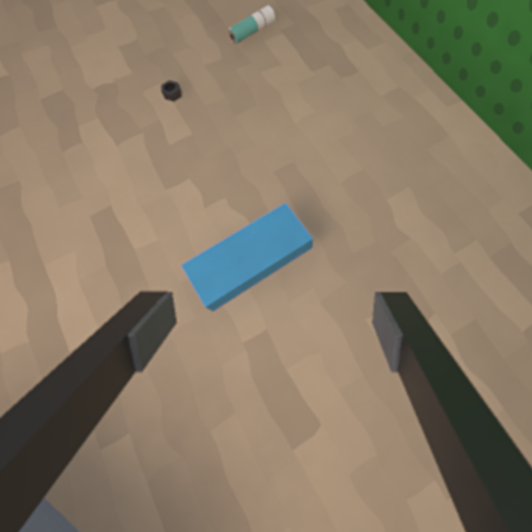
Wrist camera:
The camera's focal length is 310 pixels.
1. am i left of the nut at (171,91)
No.
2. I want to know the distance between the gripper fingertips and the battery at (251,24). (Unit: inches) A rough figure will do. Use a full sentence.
The gap between the jaw tips and the battery at (251,24) is about 13 in.
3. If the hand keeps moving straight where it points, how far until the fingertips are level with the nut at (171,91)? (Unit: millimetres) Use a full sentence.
The forward offset of the nut at (171,91) from the gripper's fingertips along the gripper's axis is 218 mm.
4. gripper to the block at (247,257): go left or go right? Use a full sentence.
To center on the block at (247,257), the arm must translate left.
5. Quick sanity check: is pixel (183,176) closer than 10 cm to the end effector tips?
No.
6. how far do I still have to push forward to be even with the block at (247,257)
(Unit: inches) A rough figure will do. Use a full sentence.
Along where the gripper points, the separation between its tips and the block at (247,257) is 4 in.
